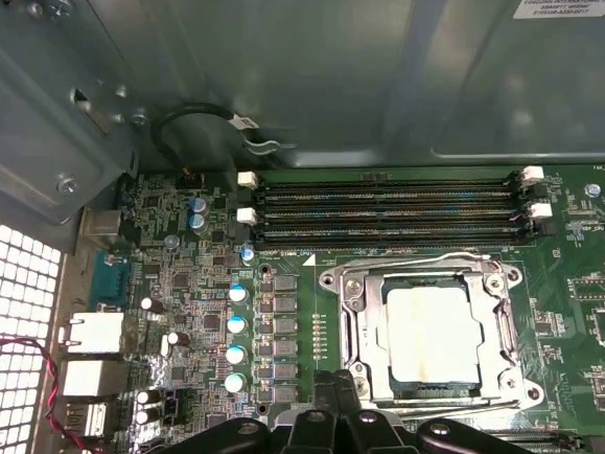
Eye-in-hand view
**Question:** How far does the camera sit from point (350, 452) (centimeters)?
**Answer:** 10.3

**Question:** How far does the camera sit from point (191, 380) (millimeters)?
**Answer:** 196

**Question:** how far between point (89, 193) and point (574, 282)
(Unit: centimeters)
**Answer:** 23.3

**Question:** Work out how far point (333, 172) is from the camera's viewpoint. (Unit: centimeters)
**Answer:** 22.9

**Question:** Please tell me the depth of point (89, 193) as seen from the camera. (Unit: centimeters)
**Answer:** 17.1

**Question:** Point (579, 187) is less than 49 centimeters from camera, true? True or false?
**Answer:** true

